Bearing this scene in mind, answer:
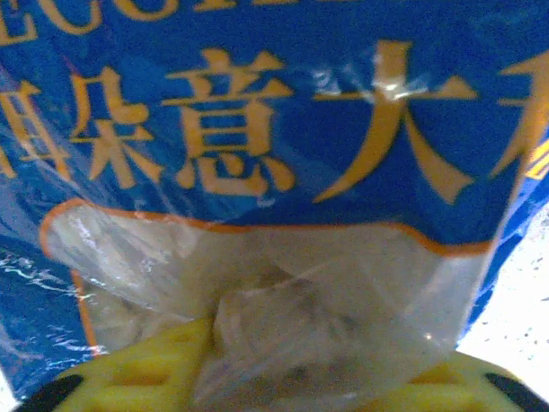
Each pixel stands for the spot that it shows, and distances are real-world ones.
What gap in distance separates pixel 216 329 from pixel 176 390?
0.022 metres

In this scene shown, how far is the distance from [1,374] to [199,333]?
0.309 feet

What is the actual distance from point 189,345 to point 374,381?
0.125ft

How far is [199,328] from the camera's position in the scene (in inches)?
3.24

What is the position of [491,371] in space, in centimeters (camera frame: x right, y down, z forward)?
(3.9, 3.0, 6.3)

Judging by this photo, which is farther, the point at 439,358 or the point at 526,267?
the point at 526,267

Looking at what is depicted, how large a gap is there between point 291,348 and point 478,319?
0.092 m

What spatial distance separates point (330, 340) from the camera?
7.0 centimetres

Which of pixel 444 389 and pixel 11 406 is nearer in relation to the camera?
pixel 444 389

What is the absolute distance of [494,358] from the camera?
130mm

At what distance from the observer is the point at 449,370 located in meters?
0.063

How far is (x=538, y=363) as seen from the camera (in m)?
0.131

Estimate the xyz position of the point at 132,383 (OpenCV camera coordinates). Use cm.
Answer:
(-2.6, 3.3, 6.5)

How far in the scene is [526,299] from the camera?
12.7 cm

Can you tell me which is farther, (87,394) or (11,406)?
(11,406)

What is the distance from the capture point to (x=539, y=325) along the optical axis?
0.129 meters

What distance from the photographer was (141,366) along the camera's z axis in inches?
2.69

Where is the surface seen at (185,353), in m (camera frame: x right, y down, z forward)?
(-0.018, 0.030, 0.071)

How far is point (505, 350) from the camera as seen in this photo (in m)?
0.130

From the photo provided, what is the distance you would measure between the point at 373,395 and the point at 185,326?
4.5 cm
